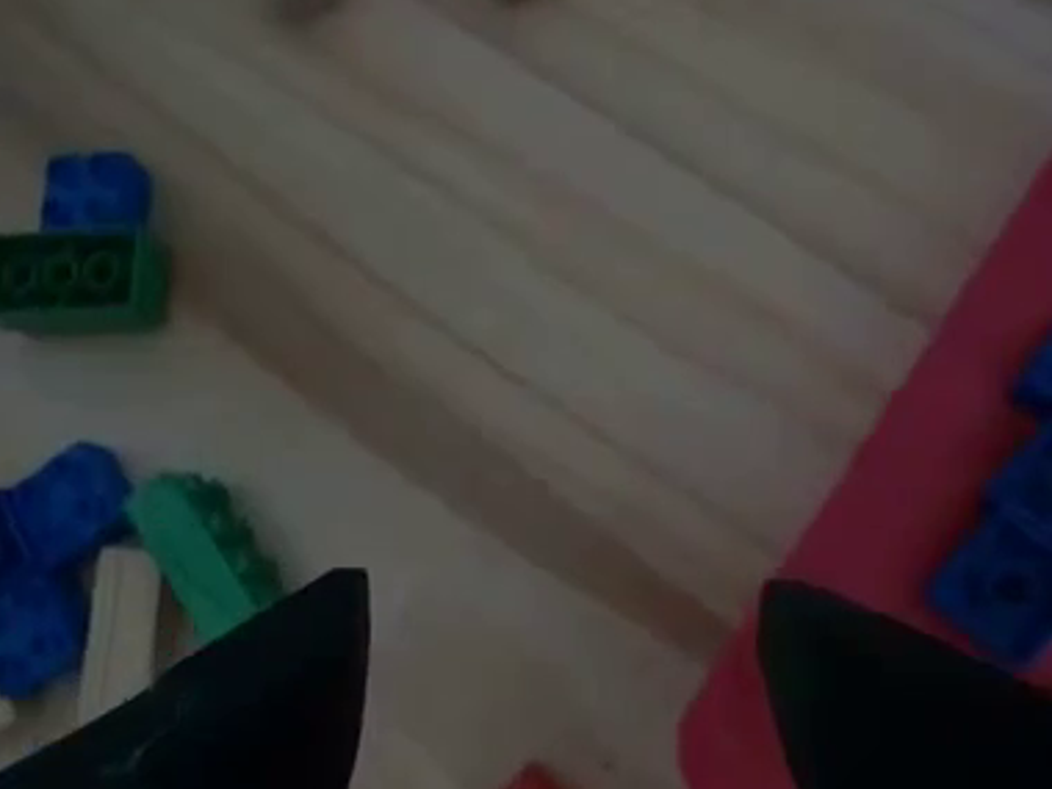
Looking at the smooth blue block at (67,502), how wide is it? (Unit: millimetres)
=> Something like 38mm.
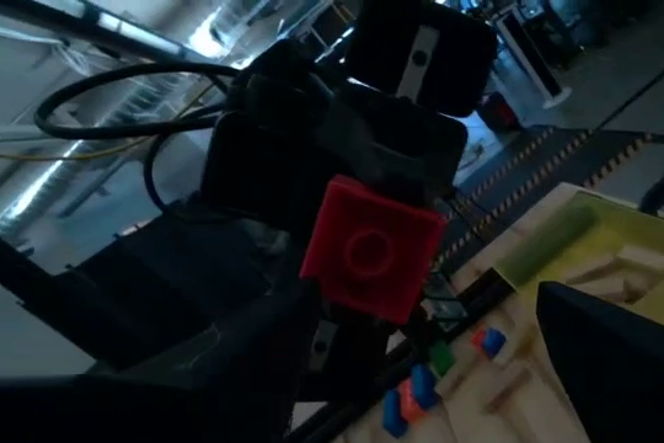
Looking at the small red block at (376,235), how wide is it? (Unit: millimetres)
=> Something like 31mm.
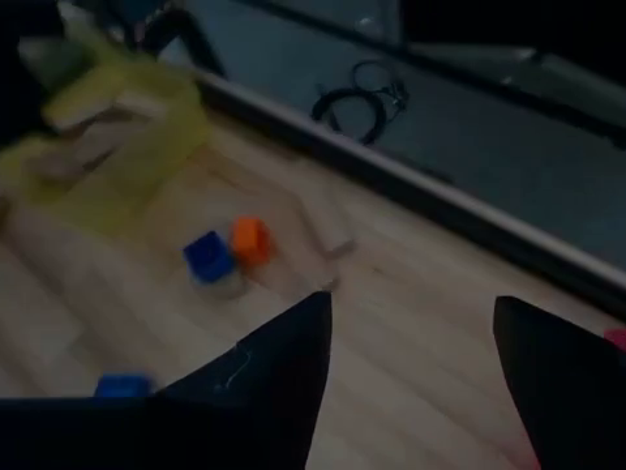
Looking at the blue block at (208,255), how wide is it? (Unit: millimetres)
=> Something like 35mm.
